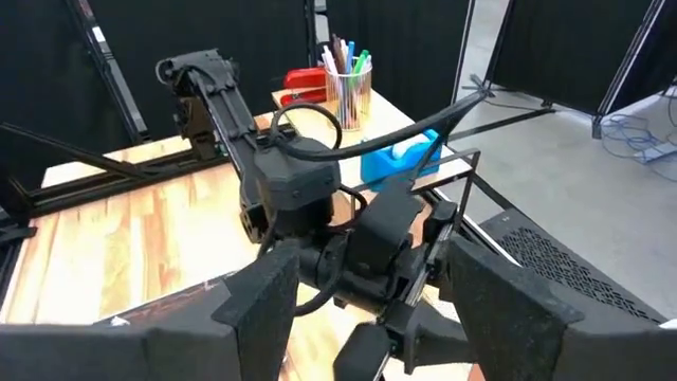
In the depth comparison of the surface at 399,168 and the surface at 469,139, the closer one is the surface at 399,168.
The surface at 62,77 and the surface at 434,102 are 1.79m apart.
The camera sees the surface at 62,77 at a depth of 1.28m.
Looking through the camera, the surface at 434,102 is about 2.06m away.
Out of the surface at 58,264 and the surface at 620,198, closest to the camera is the surface at 58,264.
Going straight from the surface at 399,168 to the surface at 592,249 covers 1.65m.
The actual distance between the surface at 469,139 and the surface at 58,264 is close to 2.32m.
